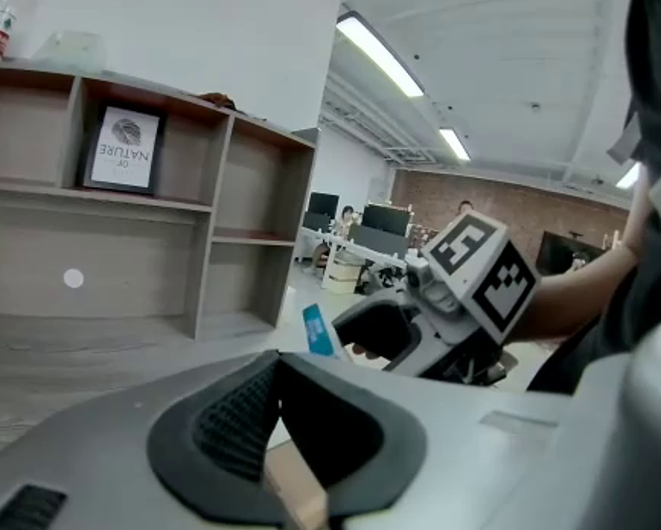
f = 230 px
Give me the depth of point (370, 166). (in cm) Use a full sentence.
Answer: The range from the camera to point (370, 166) is 503.8cm.
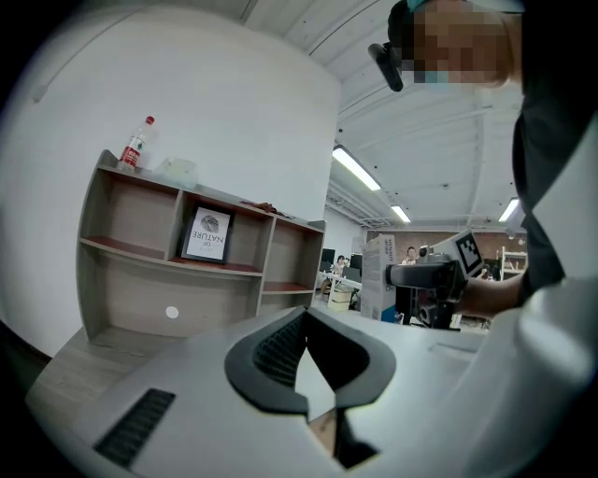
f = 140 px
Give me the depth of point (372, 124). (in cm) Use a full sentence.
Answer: The range from the camera to point (372, 124) is 154.4cm.
